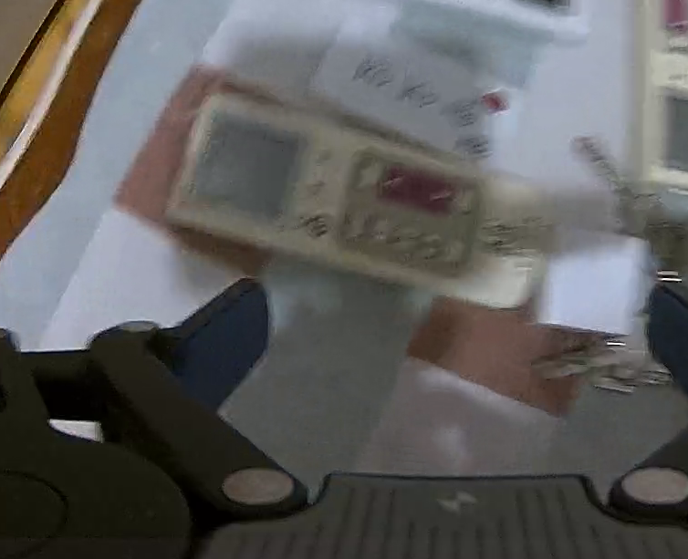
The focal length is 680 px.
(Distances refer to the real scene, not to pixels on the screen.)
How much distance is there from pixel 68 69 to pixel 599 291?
0.769ft

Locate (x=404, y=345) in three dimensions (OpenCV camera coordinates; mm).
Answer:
(23, 26, 265)

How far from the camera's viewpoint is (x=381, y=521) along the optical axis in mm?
61

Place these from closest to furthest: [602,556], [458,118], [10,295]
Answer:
[602,556]
[10,295]
[458,118]

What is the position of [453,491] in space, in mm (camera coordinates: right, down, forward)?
(10, 21, 63)

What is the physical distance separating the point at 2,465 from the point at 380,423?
202 millimetres

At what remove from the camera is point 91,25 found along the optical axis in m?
0.265

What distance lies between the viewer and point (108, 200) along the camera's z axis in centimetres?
25.9

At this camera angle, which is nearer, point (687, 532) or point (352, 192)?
point (687, 532)

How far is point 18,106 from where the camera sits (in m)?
0.259

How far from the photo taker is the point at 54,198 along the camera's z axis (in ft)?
0.843

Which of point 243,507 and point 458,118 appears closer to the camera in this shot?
point 243,507

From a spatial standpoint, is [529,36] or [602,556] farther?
[529,36]

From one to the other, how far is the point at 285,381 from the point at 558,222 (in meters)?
0.123

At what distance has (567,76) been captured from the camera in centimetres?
28.4

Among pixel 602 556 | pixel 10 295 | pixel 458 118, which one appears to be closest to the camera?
pixel 602 556

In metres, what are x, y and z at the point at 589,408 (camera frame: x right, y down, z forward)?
(0.100, 0.057, 0.270)

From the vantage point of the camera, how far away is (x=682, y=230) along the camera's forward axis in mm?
281

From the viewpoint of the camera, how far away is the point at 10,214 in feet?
0.834

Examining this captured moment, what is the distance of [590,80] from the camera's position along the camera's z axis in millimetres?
286

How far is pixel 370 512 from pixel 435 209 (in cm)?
20.2

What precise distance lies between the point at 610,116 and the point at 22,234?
0.848 ft

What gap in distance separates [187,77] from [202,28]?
23 mm
